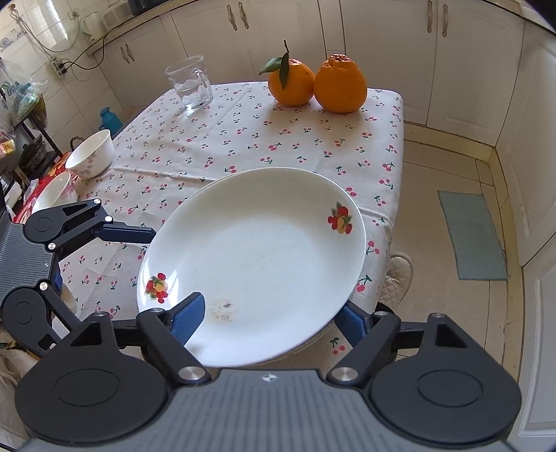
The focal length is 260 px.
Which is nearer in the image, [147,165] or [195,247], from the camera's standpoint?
[195,247]

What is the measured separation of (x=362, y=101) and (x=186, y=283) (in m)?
0.34

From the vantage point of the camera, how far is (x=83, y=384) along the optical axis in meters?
0.04

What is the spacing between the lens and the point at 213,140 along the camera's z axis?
37.5 centimetres

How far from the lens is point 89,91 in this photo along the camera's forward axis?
132.0cm

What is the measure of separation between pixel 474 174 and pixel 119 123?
2.13 m

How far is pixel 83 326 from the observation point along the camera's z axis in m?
0.07

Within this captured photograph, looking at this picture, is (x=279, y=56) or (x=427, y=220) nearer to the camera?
(x=427, y=220)

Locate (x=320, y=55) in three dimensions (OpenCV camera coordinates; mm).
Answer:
(220, -797, 907)

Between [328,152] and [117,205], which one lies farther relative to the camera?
[117,205]

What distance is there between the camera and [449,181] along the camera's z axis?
2.940 feet

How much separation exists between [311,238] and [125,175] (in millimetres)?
355

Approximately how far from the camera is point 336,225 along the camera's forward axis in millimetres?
174

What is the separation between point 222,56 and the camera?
42.04 inches

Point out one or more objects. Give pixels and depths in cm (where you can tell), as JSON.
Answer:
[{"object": "glass mug", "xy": [189, 82]}, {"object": "cherry-print tablecloth", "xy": [278, 139], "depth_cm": 34.5}]

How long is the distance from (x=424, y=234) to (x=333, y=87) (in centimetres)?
70.5

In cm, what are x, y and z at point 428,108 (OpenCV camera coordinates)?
(70.4, -57.9, 88.2)

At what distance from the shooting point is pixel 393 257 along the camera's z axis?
59.3 cm
